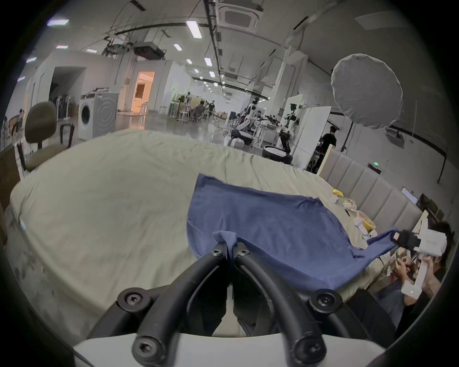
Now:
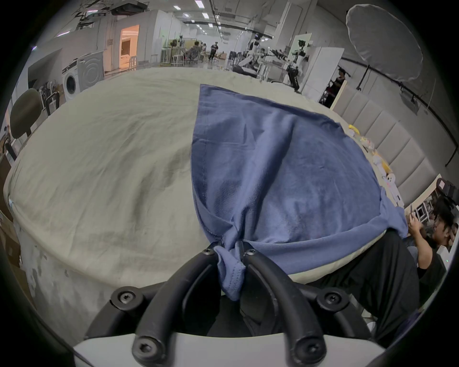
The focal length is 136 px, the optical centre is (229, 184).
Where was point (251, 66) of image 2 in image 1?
[248, 129]
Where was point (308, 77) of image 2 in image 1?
[299, 139]
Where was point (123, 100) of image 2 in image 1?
[134, 181]
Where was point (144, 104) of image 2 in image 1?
[151, 193]
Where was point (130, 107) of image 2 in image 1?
[140, 194]
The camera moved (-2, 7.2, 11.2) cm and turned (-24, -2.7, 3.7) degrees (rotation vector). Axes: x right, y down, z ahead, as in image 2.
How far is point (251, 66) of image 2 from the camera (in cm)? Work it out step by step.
In image 1: (248, 129)
Lens distortion: too large to triangulate
Depth by eye ≈ 295.3 cm
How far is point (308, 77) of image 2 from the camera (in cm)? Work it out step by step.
In image 1: (299, 139)
Lens distortion: too large to triangulate
Depth by eye ≈ 233.3 cm
